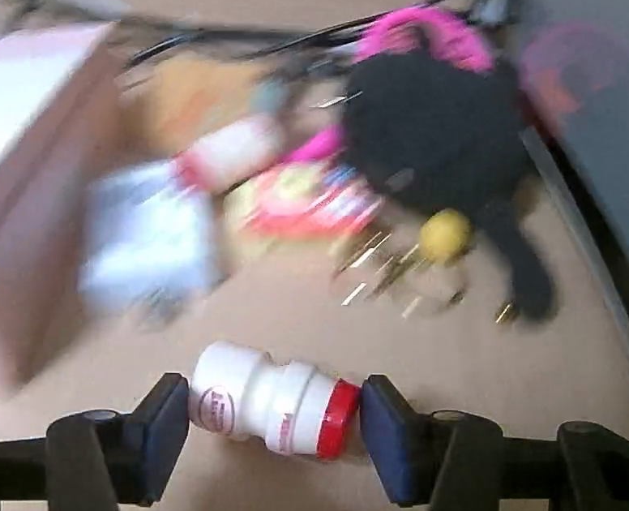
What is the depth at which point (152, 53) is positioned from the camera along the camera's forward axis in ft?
1.273

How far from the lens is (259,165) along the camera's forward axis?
26.5 centimetres

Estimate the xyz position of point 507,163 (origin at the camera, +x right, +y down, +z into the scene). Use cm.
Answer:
(7.9, -3.7, 23.8)

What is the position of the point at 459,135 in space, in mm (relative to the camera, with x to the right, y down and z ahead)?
(58, -48, 235)

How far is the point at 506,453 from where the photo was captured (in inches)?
3.49

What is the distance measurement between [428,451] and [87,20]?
37.6 centimetres

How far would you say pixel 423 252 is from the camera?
0.247 meters

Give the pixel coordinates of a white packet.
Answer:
[150,233]

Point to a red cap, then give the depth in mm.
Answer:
[340, 420], 139 mm

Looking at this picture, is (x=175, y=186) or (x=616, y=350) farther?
(x=175, y=186)

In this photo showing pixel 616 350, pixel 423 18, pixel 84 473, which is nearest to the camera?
pixel 84 473

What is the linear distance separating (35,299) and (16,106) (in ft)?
0.534

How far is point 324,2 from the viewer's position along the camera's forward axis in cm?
39.1

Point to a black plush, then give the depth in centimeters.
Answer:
(435, 134), 23.6 centimeters

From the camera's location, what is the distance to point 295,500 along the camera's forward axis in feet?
0.547

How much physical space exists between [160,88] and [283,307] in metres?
0.162

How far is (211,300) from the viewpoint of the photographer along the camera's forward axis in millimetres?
232

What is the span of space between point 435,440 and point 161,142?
0.250m

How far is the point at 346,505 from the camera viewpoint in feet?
0.543
